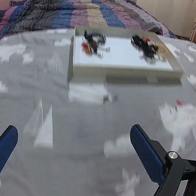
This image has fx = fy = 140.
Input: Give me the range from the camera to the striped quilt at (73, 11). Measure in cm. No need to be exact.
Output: 133 cm.
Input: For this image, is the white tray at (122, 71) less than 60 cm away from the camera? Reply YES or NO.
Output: YES.
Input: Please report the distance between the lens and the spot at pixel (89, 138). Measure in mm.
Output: 241 mm.
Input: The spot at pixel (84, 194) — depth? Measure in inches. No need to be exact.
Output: 7 in.
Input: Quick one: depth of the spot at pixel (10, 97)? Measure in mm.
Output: 269 mm.
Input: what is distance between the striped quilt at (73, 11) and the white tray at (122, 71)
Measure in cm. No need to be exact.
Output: 139 cm.
